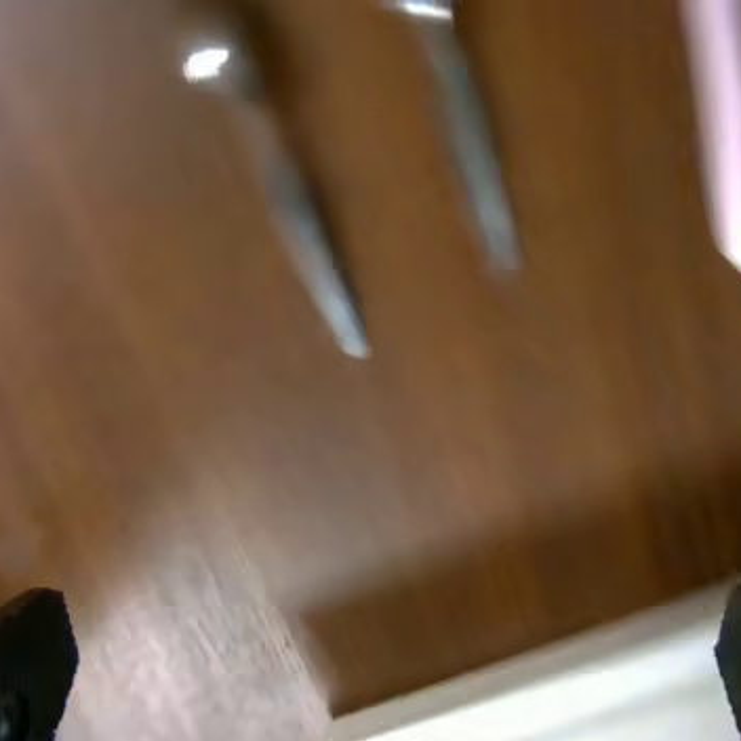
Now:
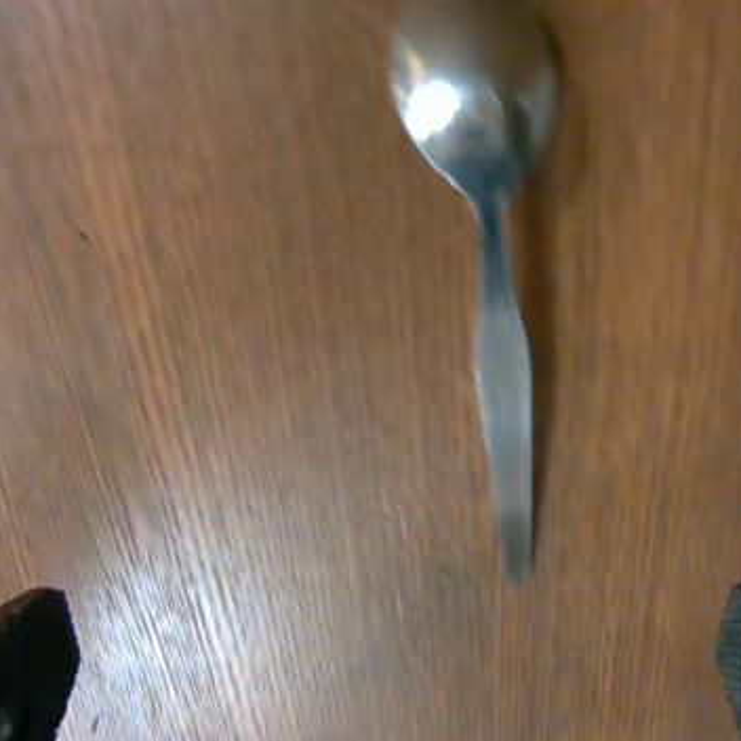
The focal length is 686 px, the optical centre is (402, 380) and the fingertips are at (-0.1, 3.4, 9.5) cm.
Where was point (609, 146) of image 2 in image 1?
[308, 61]
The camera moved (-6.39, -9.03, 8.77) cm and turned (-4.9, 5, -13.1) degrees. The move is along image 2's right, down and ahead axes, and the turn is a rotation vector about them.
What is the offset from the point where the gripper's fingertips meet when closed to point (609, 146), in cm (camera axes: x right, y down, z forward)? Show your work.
Match in image 1: (308, 61)
Lens distortion: small
With the camera's turn undone = (308, 61) rotated by (4.9, -5, 13.1) degrees = (327, -38)
Parallax in x = 327 - 609 = -282 px
Pixels from centre = 327 - 402 = -75 px
Depth = (focal length * move right - pixels from centre * move ahead) / parallax = (686 * (-6.39) - (-75) * 8.77) / (-282) = (-4383.54 - (-657.75)) / (-282) = -3725.79 / (-282) = 13.2 cm
Right of the camera = (x - centre x) * depth / focal length = (609 - 402) * 13.2 / 686 = 4.0 cm
Down from the camera = (y - centre y) * depth / focal length = (146 - 380) * 13.2 / 686 = -4.5 cm
From the fingertips = (right, down, depth) - fingertips = (4.0, -4.5, 13.2) - (-0.1, 3.4, 9.5) = (4.1, -7.9, 3.7) cm
Would closing now pinch that exact spot? no
